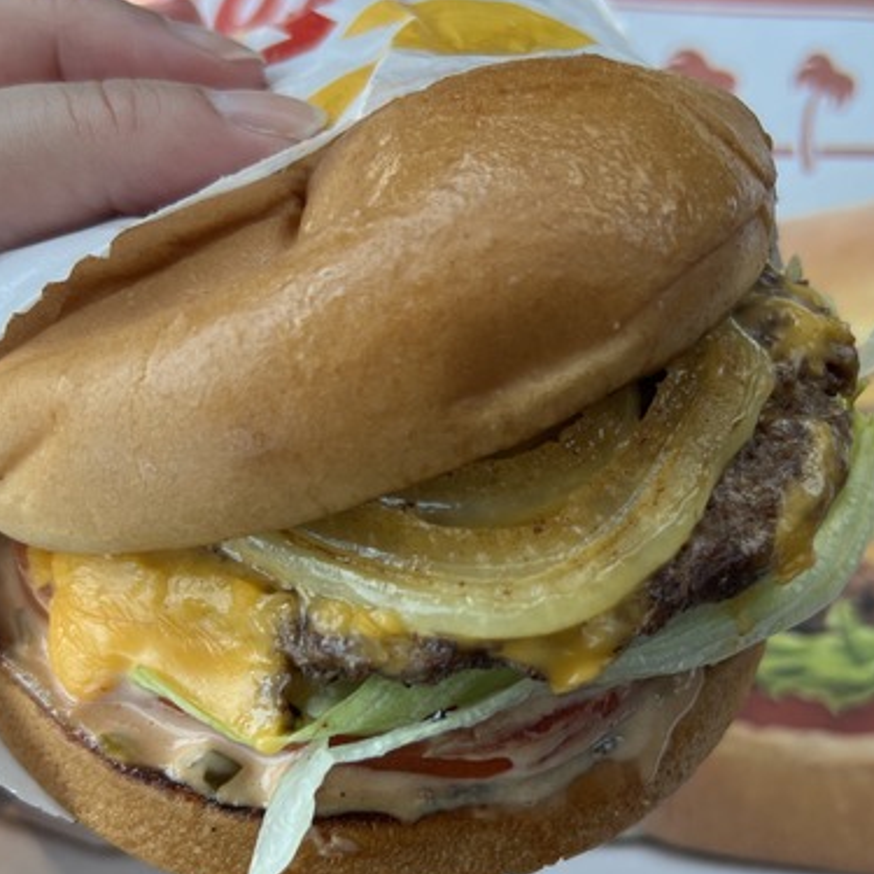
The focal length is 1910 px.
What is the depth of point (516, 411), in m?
0.199
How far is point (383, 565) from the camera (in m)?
0.208
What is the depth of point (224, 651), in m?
0.214
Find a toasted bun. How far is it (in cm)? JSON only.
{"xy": [369, 308], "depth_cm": 19.5}
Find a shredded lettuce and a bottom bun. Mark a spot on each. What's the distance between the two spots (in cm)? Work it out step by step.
Shredded lettuce: pixel (630, 665), depth ~ 22.1 cm
Bottom bun: pixel (346, 837), depth ~ 23.3 cm
Gap across the image ~ 4.0 cm
Depth gap = 23.3 - 22.1 = 1.2 cm
Distance = sqrt(gap across the image**2 + depth gap**2) = sqrt(4.0**2 + 1.2**2) = 4.2 cm
